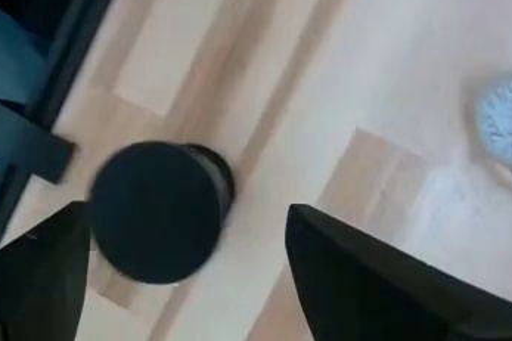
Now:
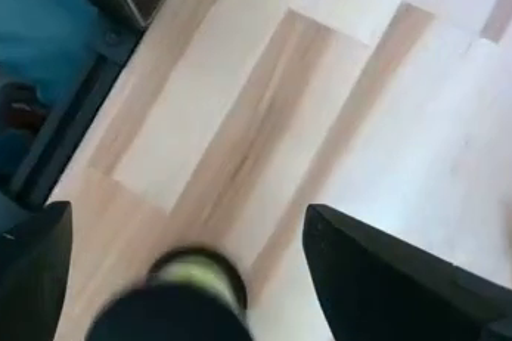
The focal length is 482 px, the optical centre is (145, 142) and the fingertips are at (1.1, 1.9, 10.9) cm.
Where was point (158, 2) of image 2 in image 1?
out of view
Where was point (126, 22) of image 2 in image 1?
out of view
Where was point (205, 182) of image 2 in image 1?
[194, 89]
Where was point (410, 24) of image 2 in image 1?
out of view
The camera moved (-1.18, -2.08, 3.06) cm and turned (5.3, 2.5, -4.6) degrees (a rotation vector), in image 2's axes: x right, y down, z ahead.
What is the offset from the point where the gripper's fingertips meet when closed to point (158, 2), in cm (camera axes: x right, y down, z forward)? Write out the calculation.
In image 1: out of view, so can't triangulate
Estimated depth ≈ 21.9 cm
Right of the camera = (x − centre x) × depth ÷ focal length = (158 − 145) × 21.9 ÷ 482 = 0.6 cm
Down from the camera = (y − centre y) × depth ÷ focal length = (2 − 142) × 21.9 ÷ 482 = -6.4 cm
From the fingertips = (right, down, depth) − fingertips = (0.6, -6.4, 21.9) − (1.1, 1.9, 10.9) = (-0.5, -8.3, 11.0) cm
Would closing now pinch that exact spot? no
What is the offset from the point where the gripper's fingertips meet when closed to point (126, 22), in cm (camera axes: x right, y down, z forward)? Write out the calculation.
In image 1: out of view, so can't triangulate
Estimated depth ≈ 21.6 cm
Right of the camera = (x − centre x) × depth ÷ focal length = (126 − 145) × 21.6 ÷ 482 = -0.9 cm
Down from the camera = (y − centre y) × depth ÷ focal length = (22 − 142) × 21.6 ÷ 482 = -5.4 cm
From the fingertips = (right, down, depth) − fingertips = (-0.9, -5.4, 21.6) − (1.1, 1.9, 10.9) = (-2.0, -7.3, 10.7) cm
Would closing now pinch that exact spot? no
